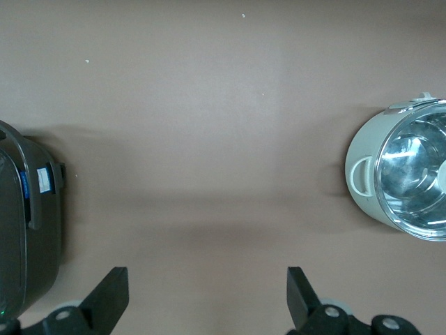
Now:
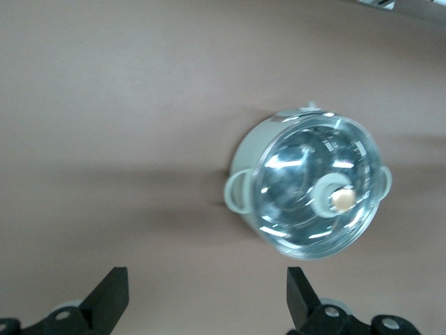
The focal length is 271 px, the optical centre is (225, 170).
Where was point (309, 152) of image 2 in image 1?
[423, 141]
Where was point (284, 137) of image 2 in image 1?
[402, 126]
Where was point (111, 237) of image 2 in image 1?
[244, 224]
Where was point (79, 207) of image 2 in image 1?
[220, 198]
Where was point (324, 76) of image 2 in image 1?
[434, 67]
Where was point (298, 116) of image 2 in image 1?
[413, 106]
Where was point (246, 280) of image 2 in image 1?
[363, 267]
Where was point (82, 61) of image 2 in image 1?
[221, 83]
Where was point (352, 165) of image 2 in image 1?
out of view
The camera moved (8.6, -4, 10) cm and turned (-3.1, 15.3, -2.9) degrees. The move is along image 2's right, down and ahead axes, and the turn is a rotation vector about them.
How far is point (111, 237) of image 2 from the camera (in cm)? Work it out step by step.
In image 1: (244, 224)
Lens distortion: small
Corrected for the turn = (244, 224) rotated by (3.1, -15.3, 2.9) degrees = (169, 209)
Parallax in x = 169 - 111 = 58 px
Pixels from centre = 169 - 225 = -56 px
Depth = (focal length * move right - pixels from centre * move ahead) / parallax = (271 * 8.6 - (-56) * 10) / 58 = (2330.6 - (-560)) / 58 = 2890.6 / 58 = 49.8 cm
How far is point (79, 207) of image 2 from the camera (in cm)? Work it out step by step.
In image 1: (220, 198)
Lens distortion: small
Corrected for the turn = (220, 198) rotated by (3.1, -15.3, 2.9) degrees = (145, 182)
Parallax in x = 145 - 79 = 66 px
Pixels from centre = 145 - 225 = -80 px
Depth = (focal length * move right - pixels from centre * move ahead) / parallax = (271 * 8.6 - (-80) * 10) / 66 = (2330.6 - (-800)) / 66 = 3130.6 / 66 = 47.4 cm
